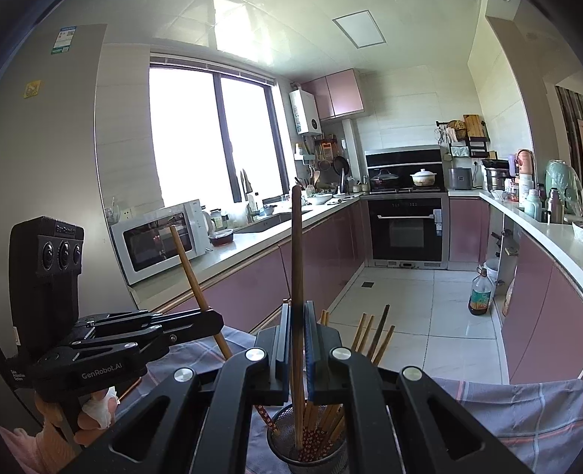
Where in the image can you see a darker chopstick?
(296, 250)

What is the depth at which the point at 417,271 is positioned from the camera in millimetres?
2102

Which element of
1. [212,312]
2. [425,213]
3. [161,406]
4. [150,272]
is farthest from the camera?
[425,213]

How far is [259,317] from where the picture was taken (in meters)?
1.030

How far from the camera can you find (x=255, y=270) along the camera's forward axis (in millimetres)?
1022

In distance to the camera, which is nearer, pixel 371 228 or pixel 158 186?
pixel 158 186

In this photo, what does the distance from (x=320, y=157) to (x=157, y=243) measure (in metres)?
2.288

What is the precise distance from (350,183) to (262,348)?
2.693 metres

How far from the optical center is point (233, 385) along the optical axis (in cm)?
5.8

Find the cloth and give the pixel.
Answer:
(518,407)

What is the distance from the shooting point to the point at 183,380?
5.8 centimetres

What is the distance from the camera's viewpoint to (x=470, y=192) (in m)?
1.614

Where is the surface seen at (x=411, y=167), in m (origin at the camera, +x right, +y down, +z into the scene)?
(1.310, -0.787, 2.211)

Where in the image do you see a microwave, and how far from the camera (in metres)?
[159, 238], 0.823 metres

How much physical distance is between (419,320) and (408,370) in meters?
1.686

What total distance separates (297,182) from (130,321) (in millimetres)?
2232

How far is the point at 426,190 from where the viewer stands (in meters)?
1.921

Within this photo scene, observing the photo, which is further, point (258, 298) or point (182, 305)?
point (258, 298)

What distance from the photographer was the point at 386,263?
233.7 cm

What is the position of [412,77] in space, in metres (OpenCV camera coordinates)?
(1.411, -1.942, 1.966)
